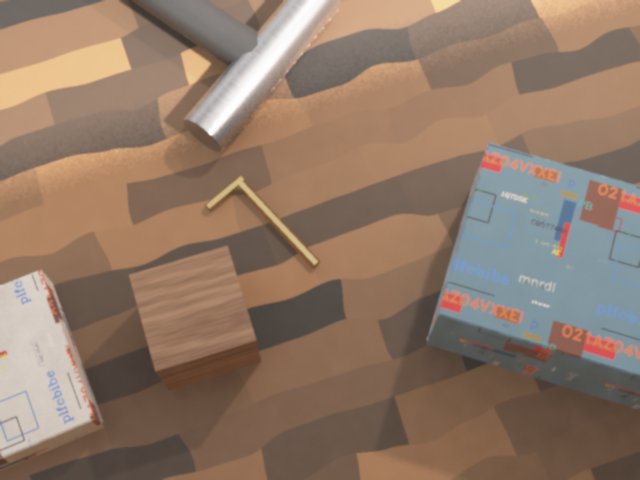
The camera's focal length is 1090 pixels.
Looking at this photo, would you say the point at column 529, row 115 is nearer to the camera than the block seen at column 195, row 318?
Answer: No.
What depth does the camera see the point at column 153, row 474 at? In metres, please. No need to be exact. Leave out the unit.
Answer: 0.55
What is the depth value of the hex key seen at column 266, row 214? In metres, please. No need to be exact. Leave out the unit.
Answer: 0.59
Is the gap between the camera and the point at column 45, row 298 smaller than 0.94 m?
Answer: Yes.
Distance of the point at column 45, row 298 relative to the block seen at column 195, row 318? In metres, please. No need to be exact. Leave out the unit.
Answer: 0.08
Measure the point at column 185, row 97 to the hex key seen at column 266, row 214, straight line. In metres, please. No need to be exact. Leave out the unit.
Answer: 0.09
